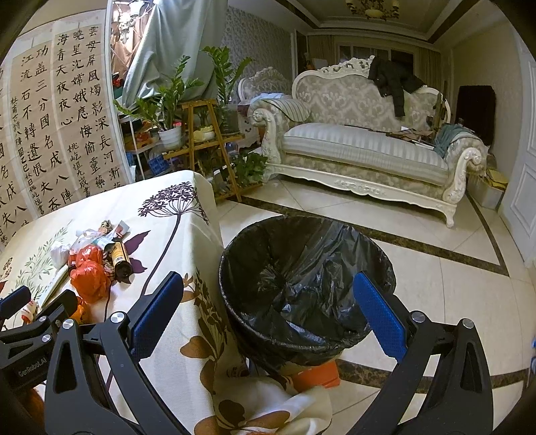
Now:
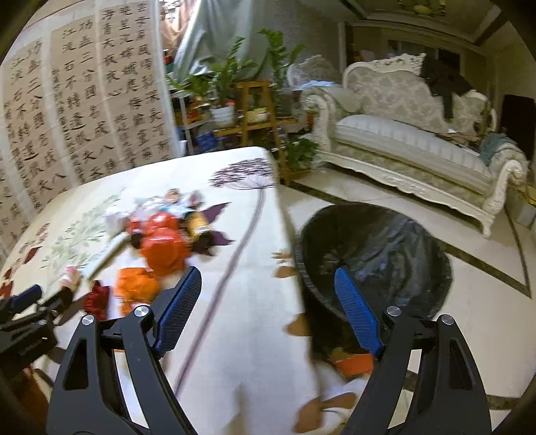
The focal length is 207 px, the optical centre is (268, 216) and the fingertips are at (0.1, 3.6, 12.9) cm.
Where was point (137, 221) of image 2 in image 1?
[74, 254]
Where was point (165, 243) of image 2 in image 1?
[87, 274]
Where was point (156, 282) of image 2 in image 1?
[88, 309]
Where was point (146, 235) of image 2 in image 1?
[77, 267]
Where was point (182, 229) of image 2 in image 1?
[106, 260]
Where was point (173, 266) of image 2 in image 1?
[97, 294]
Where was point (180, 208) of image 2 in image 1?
[106, 240]
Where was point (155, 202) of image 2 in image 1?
[87, 235]
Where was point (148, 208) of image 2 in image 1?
[81, 242]
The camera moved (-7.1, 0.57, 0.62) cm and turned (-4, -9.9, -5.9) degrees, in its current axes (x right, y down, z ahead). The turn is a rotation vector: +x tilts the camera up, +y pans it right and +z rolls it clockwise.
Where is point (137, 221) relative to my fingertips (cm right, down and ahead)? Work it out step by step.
Same point in image 1: (74, 254)
Lens distortion: too large to triangulate
Depth by eye ≈ 23.8 cm
Right of the camera ≈ -17.7 cm
Down from the camera ≈ 0.7 cm
Offset = (right, down, depth) − fingertips = (-17.7, 0.7, 23.8) − (0.1, 3.6, 12.9) = (-17.8, -2.9, 10.9) cm
Is that point where the fingertips would close? no
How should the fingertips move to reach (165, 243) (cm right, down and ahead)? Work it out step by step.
Same point in image 1: (87, 274)
Lens distortion: too large to triangulate
Depth by eye ≈ 17.8 cm
Right of the camera ≈ -9.7 cm
Down from the camera ≈ 2.6 cm
Offset = (right, down, depth) − fingertips = (-9.7, 2.6, 17.8) − (0.1, 3.6, 12.9) = (-9.8, -1.0, 4.9) cm
Is that point where the fingertips would close? no
